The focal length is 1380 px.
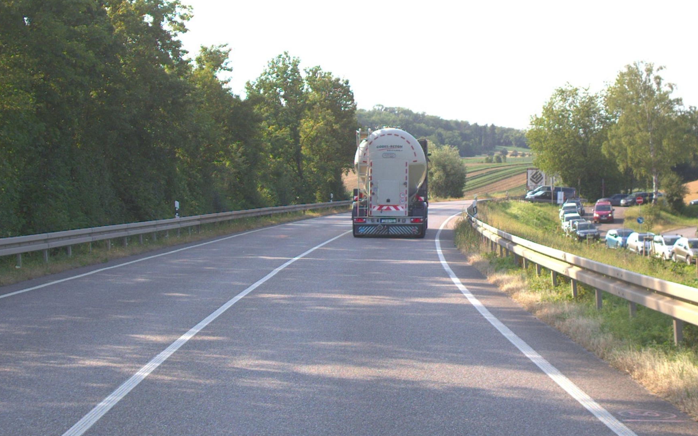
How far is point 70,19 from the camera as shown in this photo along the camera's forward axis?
1349 inches

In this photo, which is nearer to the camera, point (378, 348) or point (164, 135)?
point (378, 348)

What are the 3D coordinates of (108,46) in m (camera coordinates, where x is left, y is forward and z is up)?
(6.26, 35.76, 4.43)

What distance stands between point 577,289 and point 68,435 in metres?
12.4

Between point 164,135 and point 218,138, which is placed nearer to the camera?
point 164,135

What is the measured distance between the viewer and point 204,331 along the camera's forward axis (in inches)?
611

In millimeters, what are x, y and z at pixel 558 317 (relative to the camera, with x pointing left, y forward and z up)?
(-2617, 17245, -1234)

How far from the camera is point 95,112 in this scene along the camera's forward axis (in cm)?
4374

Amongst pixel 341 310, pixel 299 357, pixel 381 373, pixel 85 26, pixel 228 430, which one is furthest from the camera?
pixel 85 26

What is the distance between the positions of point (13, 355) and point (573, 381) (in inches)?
209

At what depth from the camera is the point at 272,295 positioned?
844 inches

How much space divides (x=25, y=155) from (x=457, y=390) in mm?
28382

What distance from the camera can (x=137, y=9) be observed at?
44.3 meters

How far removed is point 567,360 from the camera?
13.2 meters

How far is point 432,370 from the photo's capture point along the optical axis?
12425 millimetres

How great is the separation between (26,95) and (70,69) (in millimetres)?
1814

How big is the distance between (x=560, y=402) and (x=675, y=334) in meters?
3.47

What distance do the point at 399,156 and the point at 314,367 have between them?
34.5 meters

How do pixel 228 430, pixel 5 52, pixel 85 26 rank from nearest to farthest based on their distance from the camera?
pixel 228 430 < pixel 5 52 < pixel 85 26

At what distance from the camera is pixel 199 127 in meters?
51.7

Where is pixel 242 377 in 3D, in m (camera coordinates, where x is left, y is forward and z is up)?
(0.91, 11.80, -1.36)

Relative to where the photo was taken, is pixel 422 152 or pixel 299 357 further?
pixel 422 152

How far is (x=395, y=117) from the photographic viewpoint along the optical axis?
154 ft
